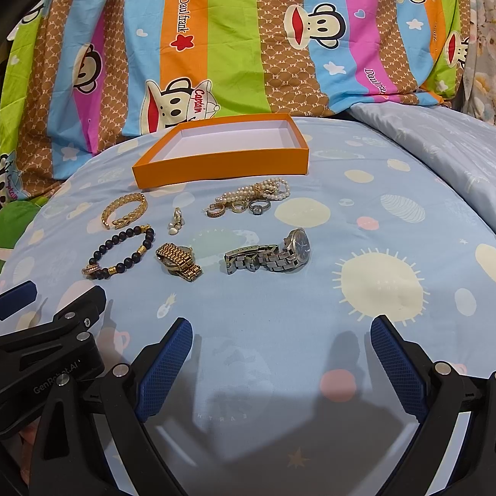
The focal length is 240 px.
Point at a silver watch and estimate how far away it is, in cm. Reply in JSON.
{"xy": [271, 254], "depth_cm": 16.0}
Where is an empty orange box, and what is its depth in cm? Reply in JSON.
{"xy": [220, 168], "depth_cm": 24.1}
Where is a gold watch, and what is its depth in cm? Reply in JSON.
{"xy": [179, 260], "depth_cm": 15.4}
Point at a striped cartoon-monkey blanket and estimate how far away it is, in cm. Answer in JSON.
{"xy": [243, 57], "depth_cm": 45.6}
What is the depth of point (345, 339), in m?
0.127
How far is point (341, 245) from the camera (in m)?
0.178
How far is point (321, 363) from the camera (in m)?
0.118
